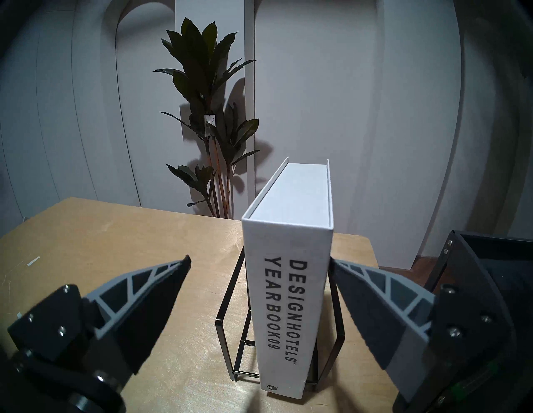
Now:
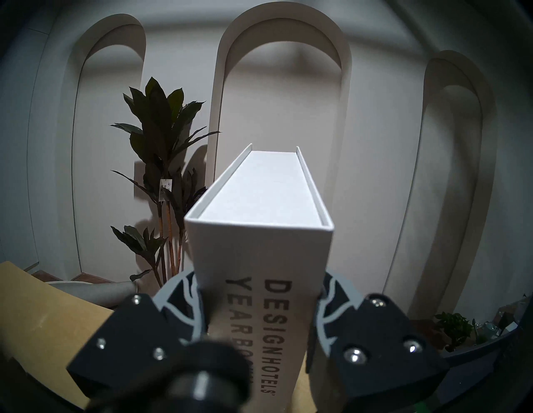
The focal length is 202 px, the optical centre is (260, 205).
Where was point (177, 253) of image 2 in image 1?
[226, 186]
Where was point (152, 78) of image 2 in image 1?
[185, 18]
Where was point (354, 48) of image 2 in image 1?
out of view
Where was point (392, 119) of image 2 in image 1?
[431, 37]
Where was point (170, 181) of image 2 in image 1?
[213, 116]
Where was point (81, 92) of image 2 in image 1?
[119, 53]
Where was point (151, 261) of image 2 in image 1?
[204, 193]
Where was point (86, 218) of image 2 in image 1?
[143, 167]
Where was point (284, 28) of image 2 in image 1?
out of view
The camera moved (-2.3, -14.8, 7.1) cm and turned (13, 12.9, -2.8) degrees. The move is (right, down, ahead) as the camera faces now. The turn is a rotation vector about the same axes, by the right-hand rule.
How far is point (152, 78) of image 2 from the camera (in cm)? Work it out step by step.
Same point in image 1: (185, 18)
Lens distortion: too large to triangulate
Depth by eye ≈ 80.3 cm
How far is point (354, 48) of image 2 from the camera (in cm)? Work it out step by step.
Same point in image 1: out of view, so can't triangulate
Depth by eye ≈ 104.7 cm
